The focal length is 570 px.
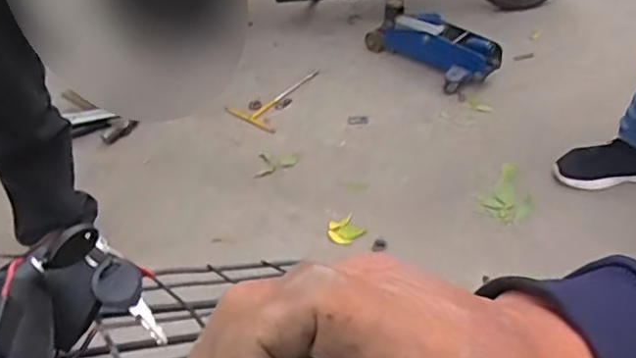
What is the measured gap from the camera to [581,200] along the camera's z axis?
120.9 cm

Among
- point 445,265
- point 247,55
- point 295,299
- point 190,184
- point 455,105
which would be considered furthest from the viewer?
point 247,55

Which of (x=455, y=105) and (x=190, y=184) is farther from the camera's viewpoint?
(x=455, y=105)

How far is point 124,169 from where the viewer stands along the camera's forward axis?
1.368 meters

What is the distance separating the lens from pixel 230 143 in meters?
1.426

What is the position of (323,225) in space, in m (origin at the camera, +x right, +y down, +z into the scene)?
(0.013, 0.097, 1.208)

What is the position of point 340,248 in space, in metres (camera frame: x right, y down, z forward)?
(0.046, 0.141, 1.165)

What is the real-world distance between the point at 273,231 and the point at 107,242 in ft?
1.071

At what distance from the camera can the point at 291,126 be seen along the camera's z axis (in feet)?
4.708

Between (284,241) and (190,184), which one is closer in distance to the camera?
(284,241)

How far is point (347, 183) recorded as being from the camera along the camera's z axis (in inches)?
50.80

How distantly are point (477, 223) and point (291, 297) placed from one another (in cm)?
111.6

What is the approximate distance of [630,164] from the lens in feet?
3.977

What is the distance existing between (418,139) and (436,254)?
14.02 inches

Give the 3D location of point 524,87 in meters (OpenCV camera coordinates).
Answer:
(0.545, -0.240, 1.485)

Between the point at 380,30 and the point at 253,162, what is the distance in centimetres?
53.1

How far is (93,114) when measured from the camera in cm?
149.7

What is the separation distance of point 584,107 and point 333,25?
28.12 inches

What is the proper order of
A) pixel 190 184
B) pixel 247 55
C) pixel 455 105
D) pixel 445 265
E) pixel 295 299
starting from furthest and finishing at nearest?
pixel 247 55 > pixel 455 105 > pixel 190 184 > pixel 445 265 > pixel 295 299

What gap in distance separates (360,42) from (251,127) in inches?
16.46

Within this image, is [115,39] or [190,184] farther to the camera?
[115,39]

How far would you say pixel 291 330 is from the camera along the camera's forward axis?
0.136 meters

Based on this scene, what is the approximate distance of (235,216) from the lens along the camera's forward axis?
1237mm
